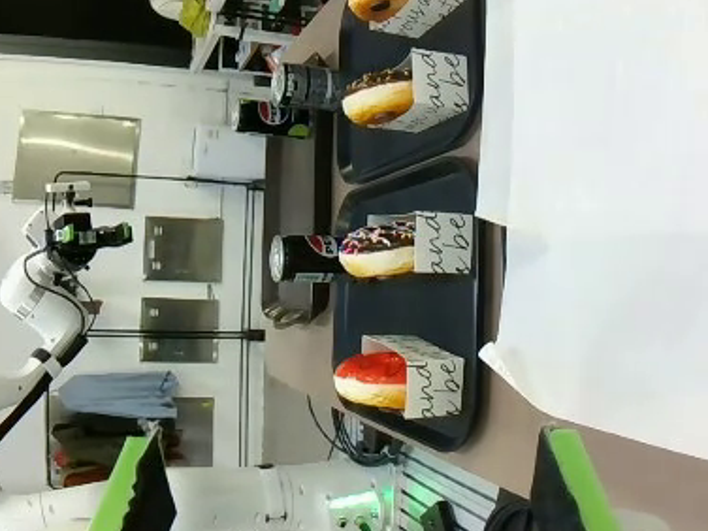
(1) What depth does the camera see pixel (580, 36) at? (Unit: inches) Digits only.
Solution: 16.4
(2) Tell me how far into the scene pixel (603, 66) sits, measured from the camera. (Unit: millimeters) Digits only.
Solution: 401
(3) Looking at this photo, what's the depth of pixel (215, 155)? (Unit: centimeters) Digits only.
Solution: 404.8
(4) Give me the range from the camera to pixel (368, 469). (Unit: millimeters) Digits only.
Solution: 1094
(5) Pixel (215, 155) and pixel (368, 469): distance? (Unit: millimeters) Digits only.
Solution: 3239
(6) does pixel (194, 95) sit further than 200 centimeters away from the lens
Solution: yes
